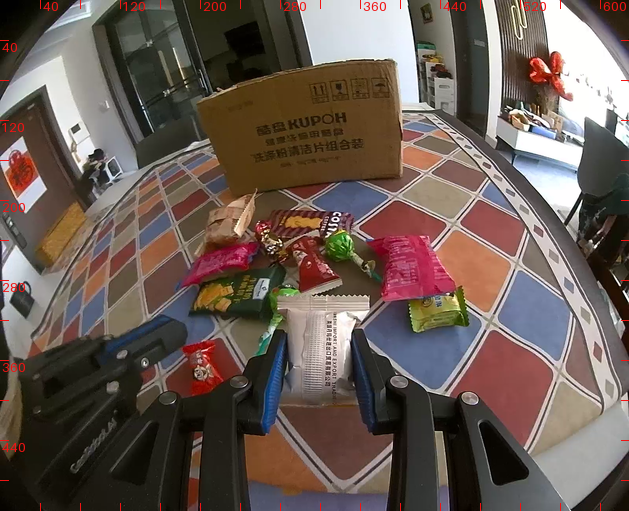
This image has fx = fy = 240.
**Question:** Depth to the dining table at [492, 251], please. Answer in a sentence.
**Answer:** In this image, the depth of the dining table at [492, 251] is roughly 18.3 cm.

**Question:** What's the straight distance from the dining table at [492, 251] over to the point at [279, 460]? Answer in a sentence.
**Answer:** The distance separating the dining table at [492, 251] and the point at [279, 460] is roughly 23.6 cm.

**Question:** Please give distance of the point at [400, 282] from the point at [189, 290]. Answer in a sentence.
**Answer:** The distance separating the point at [400, 282] and the point at [189, 290] is roughly 20.0 cm.

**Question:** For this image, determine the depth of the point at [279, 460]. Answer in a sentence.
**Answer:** The camera is separated from the point at [279, 460] by 10.8 cm.

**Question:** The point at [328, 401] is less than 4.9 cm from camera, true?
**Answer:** Nope.

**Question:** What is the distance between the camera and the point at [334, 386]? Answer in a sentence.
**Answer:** The z-distance from the camera to the point at [334, 386] is 9.7 cm.

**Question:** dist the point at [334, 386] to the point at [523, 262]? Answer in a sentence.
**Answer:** The Euclidean distance from the point at [334, 386] to the point at [523, 262] measures 20.6 cm.

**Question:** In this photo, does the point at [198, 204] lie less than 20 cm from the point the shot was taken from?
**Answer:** Nope.

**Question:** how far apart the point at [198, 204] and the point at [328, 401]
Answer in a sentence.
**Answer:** The distance of the point at [198, 204] from the point at [328, 401] is about 35.5 cm.

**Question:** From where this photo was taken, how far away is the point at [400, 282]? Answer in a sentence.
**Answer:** The distance from the camera to the point at [400, 282] is 15.5 cm.

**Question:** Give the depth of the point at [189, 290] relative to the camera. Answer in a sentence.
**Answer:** In camera coordinates, the point at [189, 290] has a depth of 22.4 cm.

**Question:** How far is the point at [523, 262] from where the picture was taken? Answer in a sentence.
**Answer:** The point at [523, 262] is at a depth of 16.6 cm.

